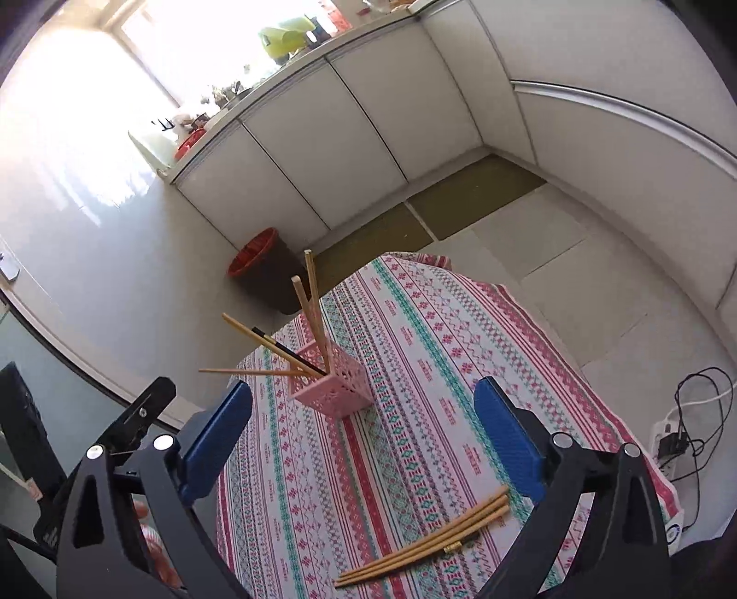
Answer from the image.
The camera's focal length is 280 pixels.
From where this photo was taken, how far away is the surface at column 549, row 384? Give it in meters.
0.268m
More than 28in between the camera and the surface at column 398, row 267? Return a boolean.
false
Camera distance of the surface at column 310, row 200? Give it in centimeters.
112.5cm
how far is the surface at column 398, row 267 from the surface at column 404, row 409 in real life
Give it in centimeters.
27.5cm
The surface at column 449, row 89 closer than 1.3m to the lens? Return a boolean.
true
